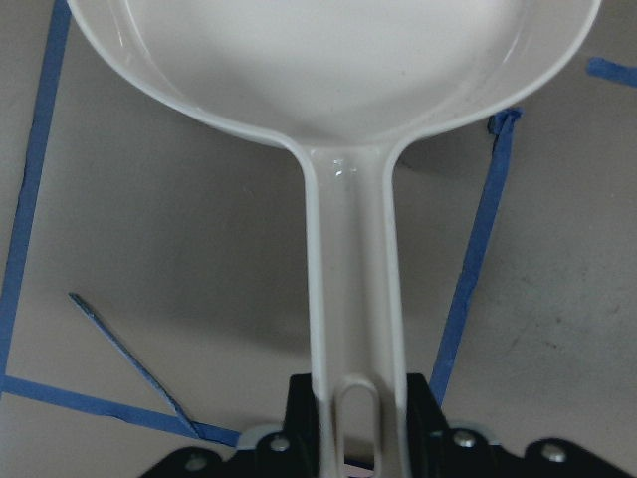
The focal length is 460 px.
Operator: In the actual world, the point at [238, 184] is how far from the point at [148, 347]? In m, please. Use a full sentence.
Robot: The vector from the point at [238, 184] to the point at [148, 347] has a length of 0.101 m.
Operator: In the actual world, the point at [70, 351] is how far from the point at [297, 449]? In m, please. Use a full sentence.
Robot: The vector from the point at [70, 351] to the point at [297, 449] has a length of 0.194 m.
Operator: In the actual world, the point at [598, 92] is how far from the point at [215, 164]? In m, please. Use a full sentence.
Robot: The vector from the point at [598, 92] to the point at [215, 164] has a length of 0.203 m.
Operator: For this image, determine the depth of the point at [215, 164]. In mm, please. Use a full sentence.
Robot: Measured from the camera, the point at [215, 164] is 243 mm away.
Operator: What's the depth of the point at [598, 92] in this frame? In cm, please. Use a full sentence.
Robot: The estimated depth of the point at [598, 92] from the camera is 23.8 cm.
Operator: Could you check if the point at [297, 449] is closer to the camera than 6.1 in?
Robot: yes
